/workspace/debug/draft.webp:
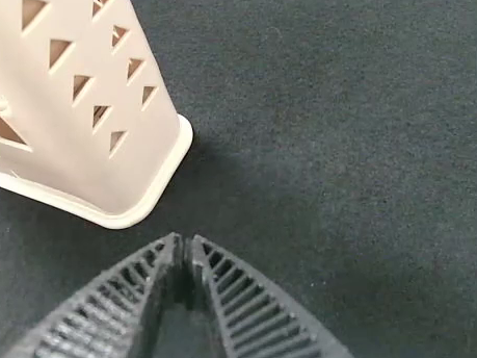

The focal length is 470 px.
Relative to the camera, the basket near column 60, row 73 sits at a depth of 6.2 in.
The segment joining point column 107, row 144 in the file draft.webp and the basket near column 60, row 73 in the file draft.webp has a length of 1.3 in.
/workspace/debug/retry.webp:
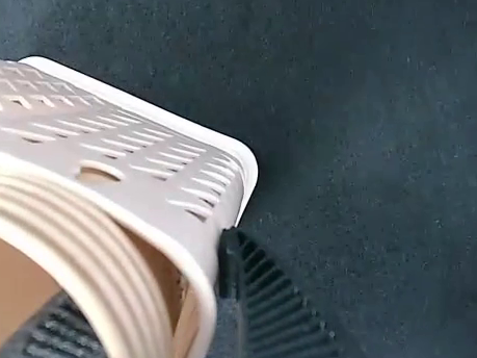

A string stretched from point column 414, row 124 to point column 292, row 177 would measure 2.5 in.
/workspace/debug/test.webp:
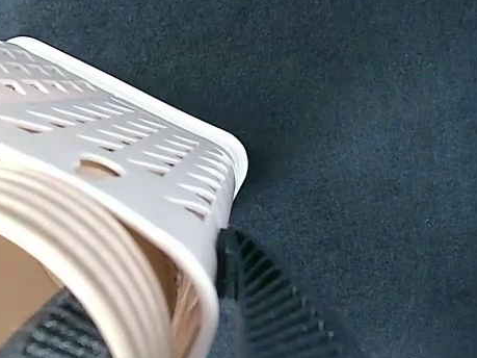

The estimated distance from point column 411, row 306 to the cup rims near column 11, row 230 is 8.8 in.
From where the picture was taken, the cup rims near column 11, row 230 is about 3.2 in away.
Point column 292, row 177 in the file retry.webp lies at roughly 9.6 in from the camera.
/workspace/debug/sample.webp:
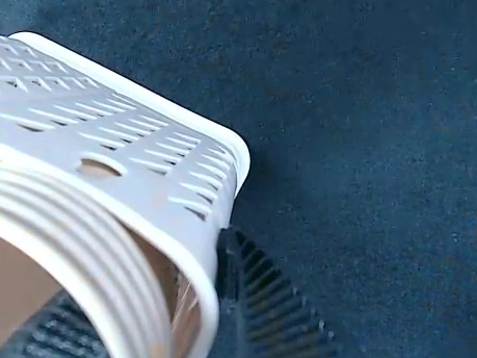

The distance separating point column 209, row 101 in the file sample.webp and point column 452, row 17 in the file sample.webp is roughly 4.6 in.
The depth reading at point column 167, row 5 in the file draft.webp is 11.0 in.
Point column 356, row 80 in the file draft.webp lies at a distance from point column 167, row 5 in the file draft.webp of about 5.1 in.
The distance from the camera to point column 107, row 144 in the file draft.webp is 7.1 in.
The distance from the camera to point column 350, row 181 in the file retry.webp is 9.5 in.
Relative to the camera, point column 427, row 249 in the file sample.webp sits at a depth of 9.7 in.
